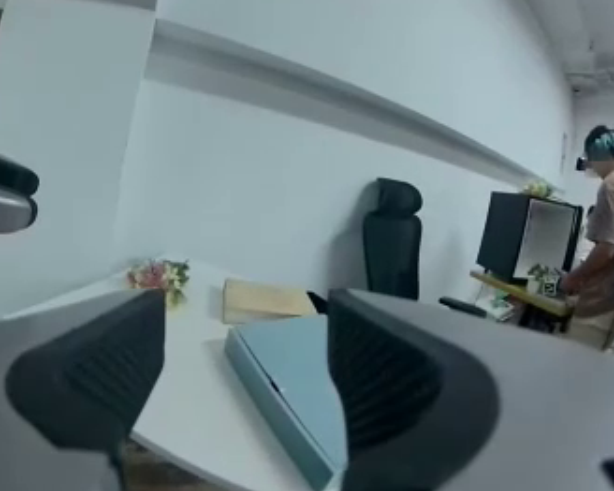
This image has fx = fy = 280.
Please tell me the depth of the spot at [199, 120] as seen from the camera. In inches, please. 32.2 in.
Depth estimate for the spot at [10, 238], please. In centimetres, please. 49.7 cm.
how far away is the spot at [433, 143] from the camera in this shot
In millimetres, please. 1619 mm.
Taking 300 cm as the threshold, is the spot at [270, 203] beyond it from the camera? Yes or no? No.
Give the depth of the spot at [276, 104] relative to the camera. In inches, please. 37.6 in.
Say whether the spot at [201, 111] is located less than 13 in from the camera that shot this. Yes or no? No.
